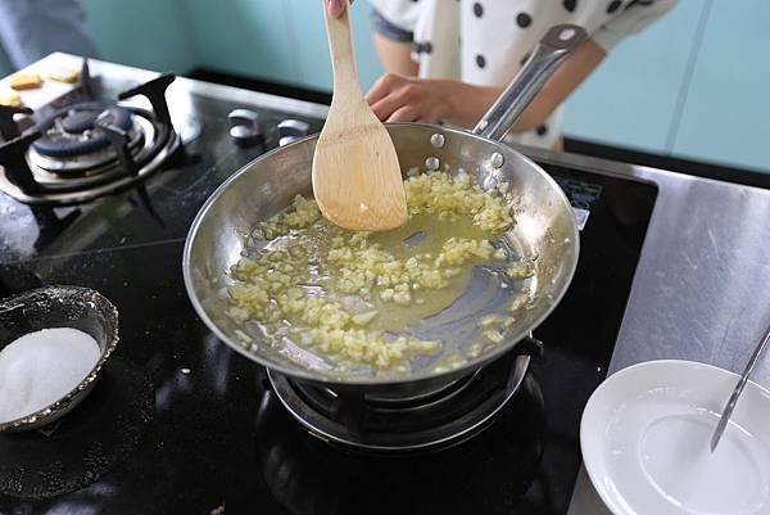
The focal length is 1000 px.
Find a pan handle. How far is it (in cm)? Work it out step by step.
Position in the image: (530, 80)
Edges: (483, 136), (575, 25)
Size in the image = √((575 - 483)² + (136 - 25)²) = 144 px
Actual size ≈ 12.1 cm
Depth = focal length · actual size / size in the image = 1000 · 12.1 / 144 = 84.0 cm
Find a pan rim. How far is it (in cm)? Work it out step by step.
Position in the image: (375, 382)
Edges: (186, 289), (575, 266)
Size in the image = √((575 - 186)² + (289 - 266)²) = 390 px
Actual size ≈ 25.2 cm
Depth = focal length · actual size / size in the image = 1000 · 25.2 / 390 = 64.6 cm
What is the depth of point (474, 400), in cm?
73.3
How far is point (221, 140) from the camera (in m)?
1.02
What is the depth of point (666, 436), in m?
0.70
